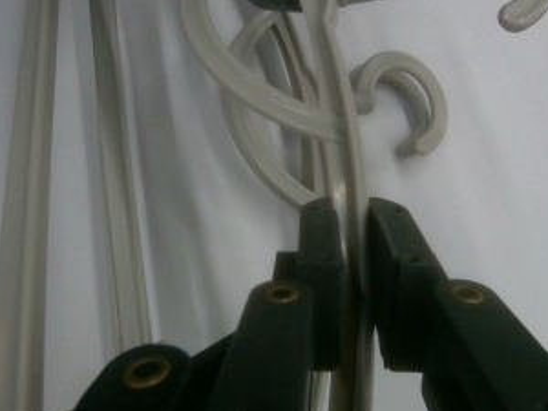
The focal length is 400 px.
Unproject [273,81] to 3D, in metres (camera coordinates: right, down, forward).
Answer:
(0.000, -0.071, 0.228)

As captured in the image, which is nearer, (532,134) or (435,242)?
(435,242)

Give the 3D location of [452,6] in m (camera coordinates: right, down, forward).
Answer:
(0.133, -0.149, 0.282)

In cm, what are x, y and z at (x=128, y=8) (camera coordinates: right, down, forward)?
(-7.8, -10.7, 22.1)

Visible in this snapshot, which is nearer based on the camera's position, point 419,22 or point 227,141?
point 227,141

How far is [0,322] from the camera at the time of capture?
172 millimetres

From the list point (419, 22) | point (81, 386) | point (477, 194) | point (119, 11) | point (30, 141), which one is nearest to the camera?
point (81, 386)

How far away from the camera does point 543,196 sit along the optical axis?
0.258 m

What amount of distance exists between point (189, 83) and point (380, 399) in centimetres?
19.5

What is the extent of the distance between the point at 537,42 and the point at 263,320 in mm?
350

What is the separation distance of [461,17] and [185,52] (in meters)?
0.205

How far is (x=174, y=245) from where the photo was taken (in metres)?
0.196

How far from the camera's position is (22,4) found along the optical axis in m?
0.209

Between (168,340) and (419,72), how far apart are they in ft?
0.682

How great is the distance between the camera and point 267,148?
0.203 metres

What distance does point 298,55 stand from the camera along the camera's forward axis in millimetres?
229

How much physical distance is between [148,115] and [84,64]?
1.57 inches

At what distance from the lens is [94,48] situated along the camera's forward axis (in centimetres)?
21.1

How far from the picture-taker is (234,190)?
8.25 inches

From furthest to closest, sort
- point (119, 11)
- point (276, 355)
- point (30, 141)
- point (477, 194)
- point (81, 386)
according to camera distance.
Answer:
point (477, 194)
point (119, 11)
point (30, 141)
point (81, 386)
point (276, 355)

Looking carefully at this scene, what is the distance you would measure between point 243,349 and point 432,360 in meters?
0.038

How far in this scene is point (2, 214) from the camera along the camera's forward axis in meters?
0.183
